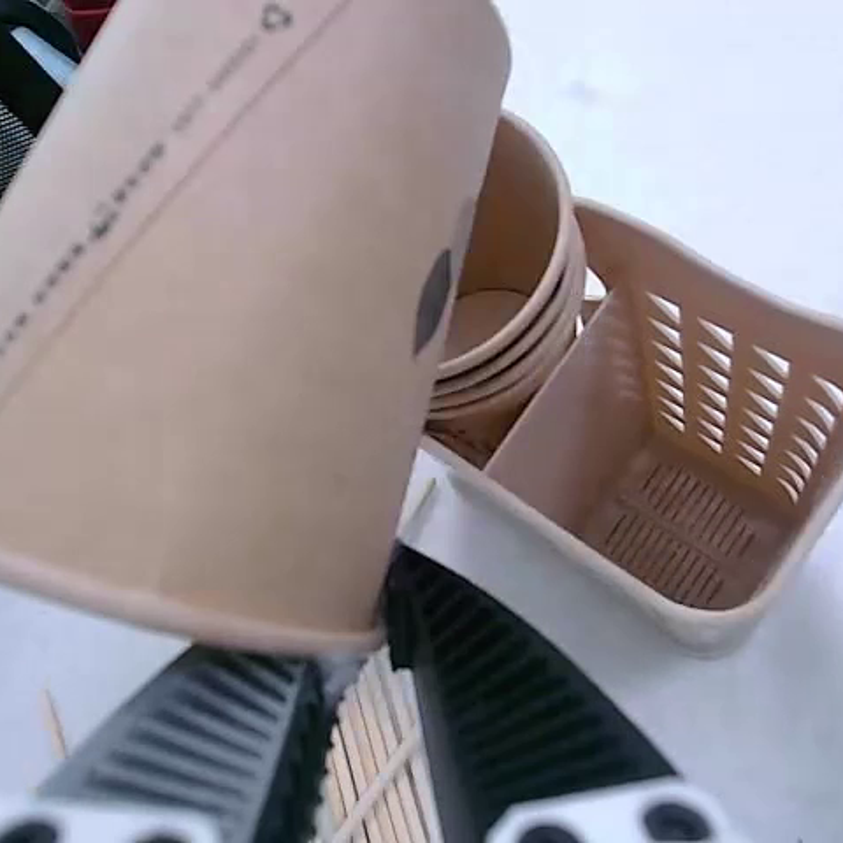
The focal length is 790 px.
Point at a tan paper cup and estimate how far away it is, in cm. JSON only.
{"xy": [524, 218], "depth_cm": 22.3}
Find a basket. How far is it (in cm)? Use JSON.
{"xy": [687, 452], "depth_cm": 30.8}
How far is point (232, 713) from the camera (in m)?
0.129
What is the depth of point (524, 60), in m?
0.380
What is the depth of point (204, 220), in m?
0.126
